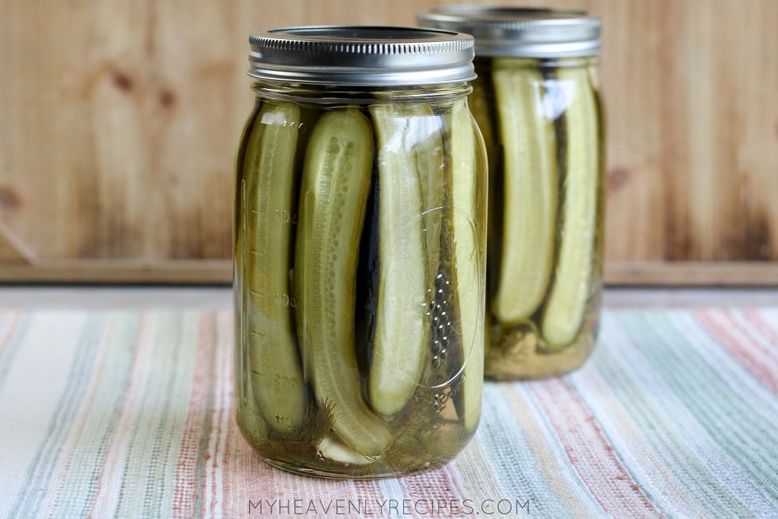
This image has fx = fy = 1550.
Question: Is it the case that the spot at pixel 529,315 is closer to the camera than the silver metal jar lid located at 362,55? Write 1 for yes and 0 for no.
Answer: 0

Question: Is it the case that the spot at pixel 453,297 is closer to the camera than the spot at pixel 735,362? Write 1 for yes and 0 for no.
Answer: 1

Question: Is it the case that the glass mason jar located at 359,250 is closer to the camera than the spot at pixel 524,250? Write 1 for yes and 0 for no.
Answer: 1

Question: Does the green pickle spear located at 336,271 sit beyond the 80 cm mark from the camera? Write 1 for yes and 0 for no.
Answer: 0

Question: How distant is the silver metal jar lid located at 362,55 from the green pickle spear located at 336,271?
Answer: 8.3 cm

